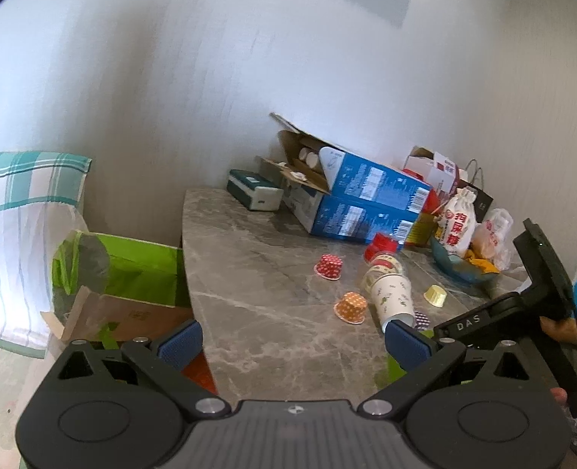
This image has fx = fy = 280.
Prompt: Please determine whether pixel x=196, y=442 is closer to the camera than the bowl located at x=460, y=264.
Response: Yes.

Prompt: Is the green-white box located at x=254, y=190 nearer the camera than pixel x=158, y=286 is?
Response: No.

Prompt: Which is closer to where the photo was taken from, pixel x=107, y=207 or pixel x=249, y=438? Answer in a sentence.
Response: It looks like pixel x=249, y=438 is nearer.

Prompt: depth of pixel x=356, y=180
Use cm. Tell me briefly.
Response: Somewhere near 60.7 centimetres.

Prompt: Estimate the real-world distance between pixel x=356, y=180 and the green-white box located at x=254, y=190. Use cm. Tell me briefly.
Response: Somewhere around 23.4 centimetres.

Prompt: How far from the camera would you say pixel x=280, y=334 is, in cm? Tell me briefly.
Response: Roughly 32.9 centimetres.

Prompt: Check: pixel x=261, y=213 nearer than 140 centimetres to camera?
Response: Yes.

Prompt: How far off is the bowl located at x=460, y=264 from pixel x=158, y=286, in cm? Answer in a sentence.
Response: They're about 69.7 centimetres apart.

